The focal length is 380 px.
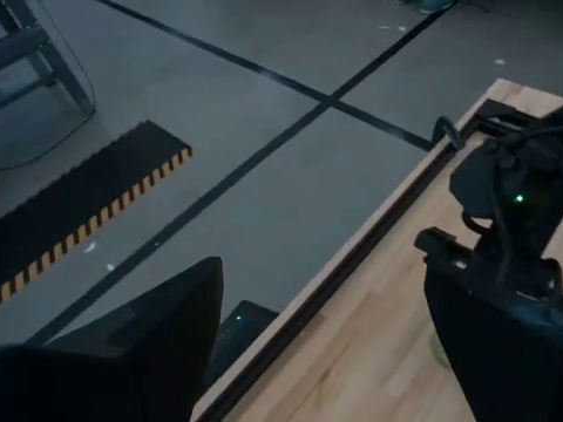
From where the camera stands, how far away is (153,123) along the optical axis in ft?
7.589

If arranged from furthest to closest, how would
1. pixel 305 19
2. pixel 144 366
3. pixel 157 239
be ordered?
pixel 305 19 → pixel 157 239 → pixel 144 366

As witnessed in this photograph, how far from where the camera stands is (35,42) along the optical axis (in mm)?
2136

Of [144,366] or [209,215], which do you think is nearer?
[144,366]

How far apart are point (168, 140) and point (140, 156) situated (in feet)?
0.594

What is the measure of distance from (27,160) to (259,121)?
4.526 feet

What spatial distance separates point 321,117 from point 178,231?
3.258 feet

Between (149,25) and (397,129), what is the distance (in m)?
2.296

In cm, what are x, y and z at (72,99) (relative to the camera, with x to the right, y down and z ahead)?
(-140.2, -75.1, 259.6)

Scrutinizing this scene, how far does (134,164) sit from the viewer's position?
2.112m

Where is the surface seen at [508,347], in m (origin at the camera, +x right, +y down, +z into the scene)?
(0.044, 0.027, 0.071)

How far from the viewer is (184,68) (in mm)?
2649

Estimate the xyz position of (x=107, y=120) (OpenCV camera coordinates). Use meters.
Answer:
(-1.081, -0.565, 2.403)

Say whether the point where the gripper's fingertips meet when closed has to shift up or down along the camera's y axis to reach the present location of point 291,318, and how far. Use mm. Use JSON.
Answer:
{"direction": "down", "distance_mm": 134}

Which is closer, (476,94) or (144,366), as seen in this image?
(144,366)

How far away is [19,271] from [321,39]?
2.258 metres

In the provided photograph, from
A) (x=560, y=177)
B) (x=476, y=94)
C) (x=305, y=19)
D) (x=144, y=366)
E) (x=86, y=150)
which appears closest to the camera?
(x=144, y=366)

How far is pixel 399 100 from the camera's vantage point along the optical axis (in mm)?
2113

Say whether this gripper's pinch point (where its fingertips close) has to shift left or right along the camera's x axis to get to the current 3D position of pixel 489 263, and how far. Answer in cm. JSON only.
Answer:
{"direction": "right", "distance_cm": 17.7}

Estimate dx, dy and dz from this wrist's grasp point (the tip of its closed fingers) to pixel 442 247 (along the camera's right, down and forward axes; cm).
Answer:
(16.6, 2.1, 30.7)

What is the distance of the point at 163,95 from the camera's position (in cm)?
248.4

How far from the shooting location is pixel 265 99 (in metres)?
2.308

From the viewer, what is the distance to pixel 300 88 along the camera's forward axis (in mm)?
2325

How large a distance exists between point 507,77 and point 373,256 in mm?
2049

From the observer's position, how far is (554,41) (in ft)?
7.339

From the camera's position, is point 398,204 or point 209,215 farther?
point 209,215

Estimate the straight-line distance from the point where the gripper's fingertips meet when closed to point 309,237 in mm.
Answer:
1544
